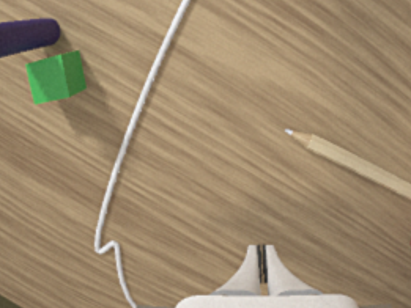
does the camera sit more than 8 centimeters from the block at (x=55, y=77)
Answer yes or no. Answer: Yes.
the depth at pixel (x=189, y=252)? (Unit: centimetres) Answer: 25.6 centimeters.
What is the distance between the camera and the pencil at (x=375, y=173)? (Unit: centimetres) Answer: 21.1 centimeters.
What's the 3D distance the block at (x=55, y=77) to pixel (x=214, y=120)? (Unit: centimetres) Answer: 9.6 centimeters.
Calculate the distance from pixel (x=54, y=302) to the pencil at (x=375, y=173). (Unit: centimetres) Answer: 28.2 centimeters.
